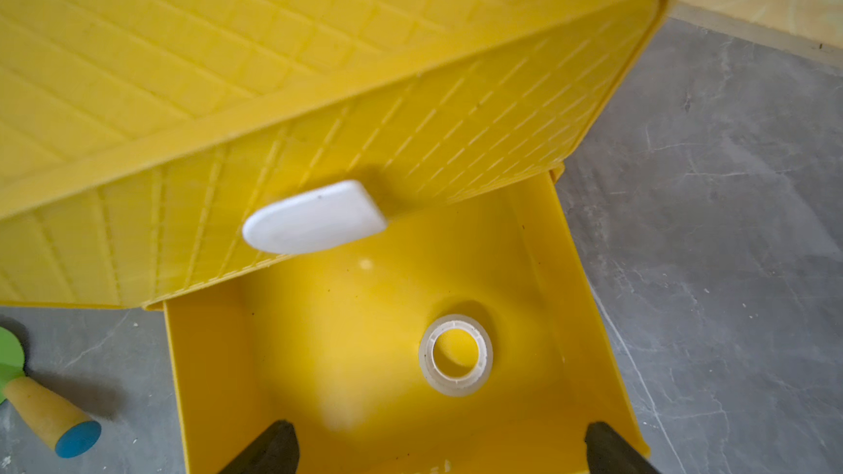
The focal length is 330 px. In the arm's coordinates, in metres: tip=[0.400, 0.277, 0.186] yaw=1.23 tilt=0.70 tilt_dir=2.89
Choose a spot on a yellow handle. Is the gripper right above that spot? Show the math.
Yellow handle: at (62, 425)
Spot straight below the gripper: (447, 391)
Offset right in the image ≈ -0.287 m
Offset up in the image ≈ -0.036 m
Image right, in the arm's axes = (cos(yaw), sin(yaw)) = (cos(1.23), sin(1.23)) = (0.334, 0.942)
Image up, in the arm's axes = (-sin(yaw), cos(yaw)) = (-0.942, 0.334)
Move = offset right × image right + offset up × image up = -0.287 × (0.334, 0.942) + (-0.036) × (-0.942, 0.334) = (-0.062, -0.282) m
New position = tip + move = (0.400, 0.277) + (-0.062, -0.282) = (0.338, -0.005) m
Length of the move = √((-0.062)² + (-0.282)²) = 0.289 m
Lined up (within 0.02 m)? 0.289 ≥ 0.02, so no
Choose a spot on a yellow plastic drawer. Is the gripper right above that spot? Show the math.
Yellow plastic drawer: at (295, 342)
Spot straight below the gripper: (447, 391)
Offset right in the image ≈ -0.092 m
Offset up in the image ≈ 0.023 m
Image right, in the arm's axes = (cos(yaw), sin(yaw)) = (cos(1.23), sin(1.23)) = (0.334, 0.942)
Image up, in the arm's axes = (-sin(yaw), cos(yaw)) = (-0.942, 0.334)
Move = offset right × image right + offset up × image up = -0.092 × (0.334, 0.942) + 0.023 × (-0.942, 0.334) = (-0.052, -0.079) m
New position = tip + move = (0.400, 0.277) + (-0.052, -0.079) = (0.348, 0.198) m
Length of the move = √((-0.052)² + (-0.079)²) = 0.095 m
Lined up (within 0.02 m)? 0.095 ≥ 0.02, so no
